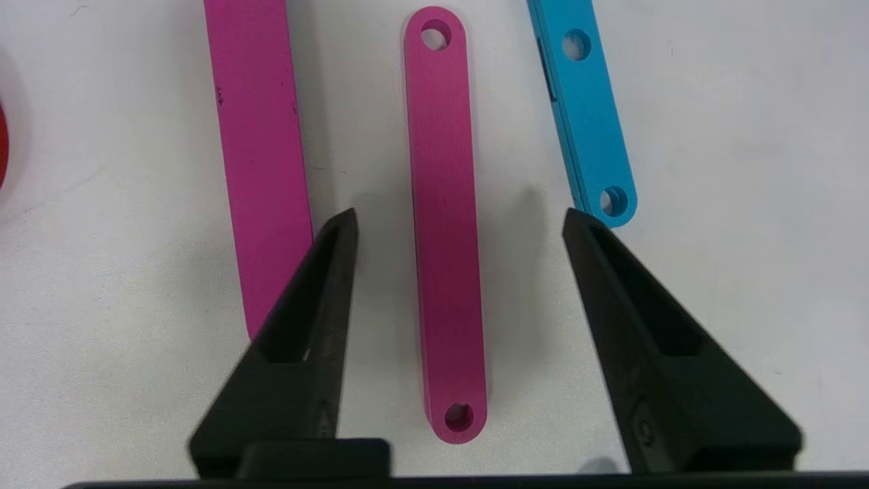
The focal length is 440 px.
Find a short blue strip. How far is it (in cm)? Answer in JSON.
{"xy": [587, 115], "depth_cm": 13.9}
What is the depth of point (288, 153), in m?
0.119
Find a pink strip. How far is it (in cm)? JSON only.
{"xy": [445, 224], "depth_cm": 12.9}
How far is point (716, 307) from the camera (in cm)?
15.8
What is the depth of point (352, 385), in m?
0.130
